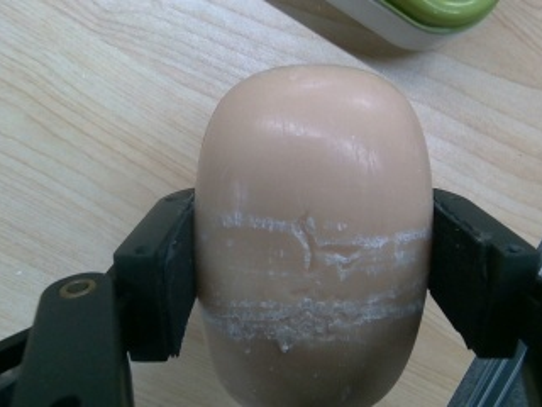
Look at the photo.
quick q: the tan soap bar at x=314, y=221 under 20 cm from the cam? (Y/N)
Y
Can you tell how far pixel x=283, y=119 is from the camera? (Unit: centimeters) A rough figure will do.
about 7 cm
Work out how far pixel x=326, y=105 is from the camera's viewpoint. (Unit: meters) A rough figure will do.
about 0.08 m
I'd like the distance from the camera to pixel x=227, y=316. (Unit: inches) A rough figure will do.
about 3 in
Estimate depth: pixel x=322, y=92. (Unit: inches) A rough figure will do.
about 3 in
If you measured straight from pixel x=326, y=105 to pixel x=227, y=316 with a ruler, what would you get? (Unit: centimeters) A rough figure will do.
about 5 cm
